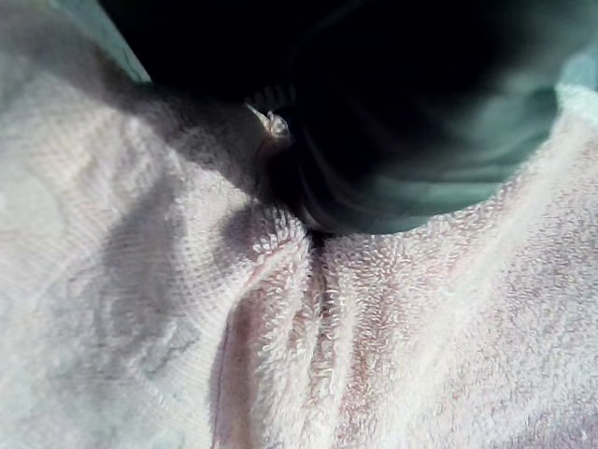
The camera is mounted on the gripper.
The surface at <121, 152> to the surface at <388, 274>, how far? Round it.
roughly 8cm
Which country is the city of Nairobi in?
Nairobi is in Kenya.
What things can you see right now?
Pale towel-like fabric, a dark greenish area
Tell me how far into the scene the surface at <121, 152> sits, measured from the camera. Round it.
roughly 7cm
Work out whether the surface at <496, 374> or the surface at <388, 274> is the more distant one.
the surface at <496, 374>
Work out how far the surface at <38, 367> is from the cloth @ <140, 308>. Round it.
roughly 3cm
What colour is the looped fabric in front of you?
Pale pink
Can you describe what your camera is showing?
A close-up of pale pinkish fabric, smooth and patterned on the left and looped like a towel on the right, with a dark, greenish area behind it.
